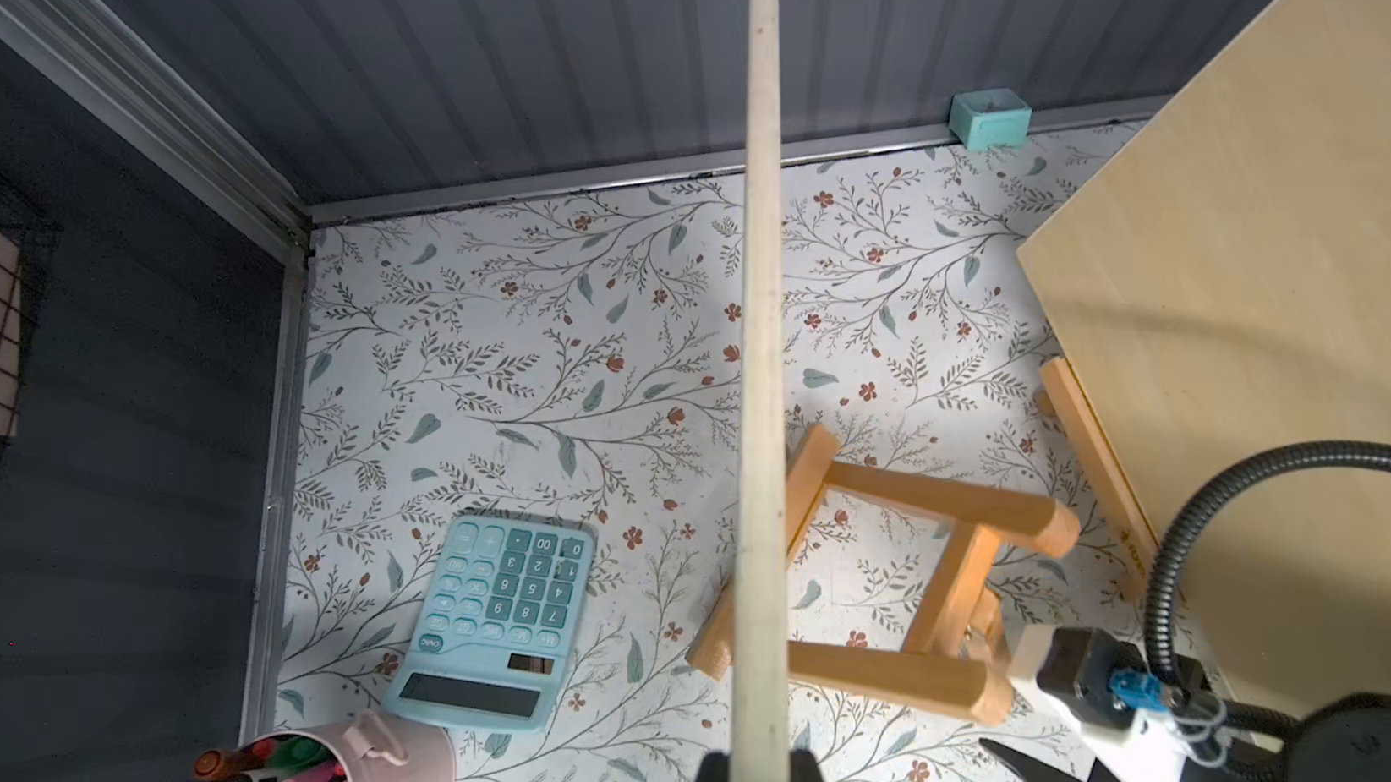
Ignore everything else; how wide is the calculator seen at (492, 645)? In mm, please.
around 120 millimetres
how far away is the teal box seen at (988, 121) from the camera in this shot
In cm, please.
around 54.1 centimetres
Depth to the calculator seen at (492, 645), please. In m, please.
around 0.427 metres
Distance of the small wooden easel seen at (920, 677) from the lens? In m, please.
around 0.249 metres
